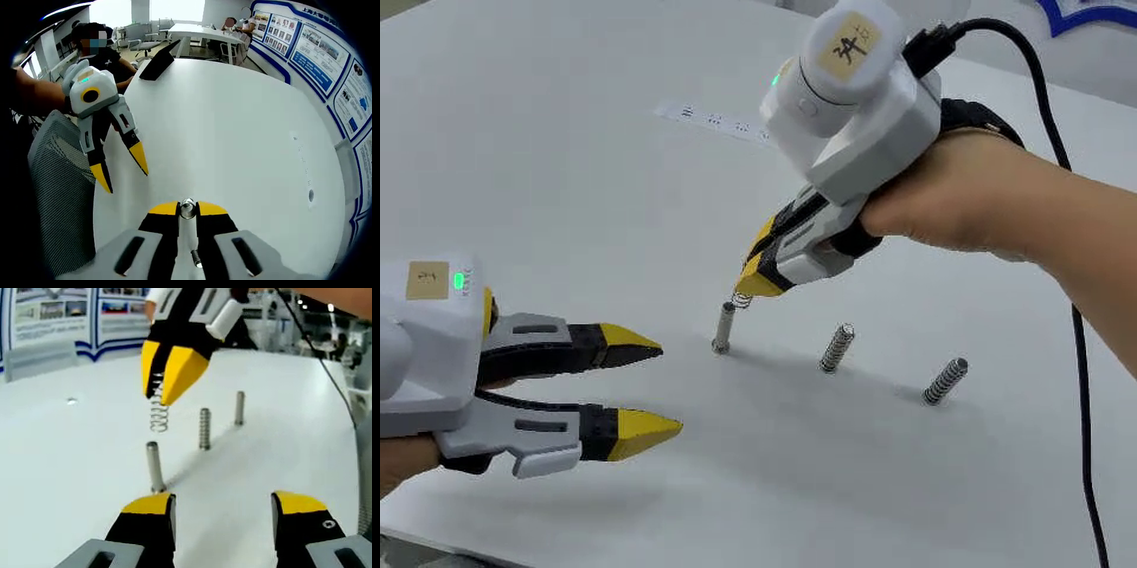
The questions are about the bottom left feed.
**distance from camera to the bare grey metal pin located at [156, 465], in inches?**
7.8 inches.

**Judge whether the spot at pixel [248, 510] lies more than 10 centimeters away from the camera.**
Yes.

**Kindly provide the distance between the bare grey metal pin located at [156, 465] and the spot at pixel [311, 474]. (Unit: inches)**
7.3 inches.

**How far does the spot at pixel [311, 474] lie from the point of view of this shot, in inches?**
8.8 inches.

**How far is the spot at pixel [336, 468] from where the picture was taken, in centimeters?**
22.6 centimeters.

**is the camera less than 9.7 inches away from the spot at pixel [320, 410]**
No.

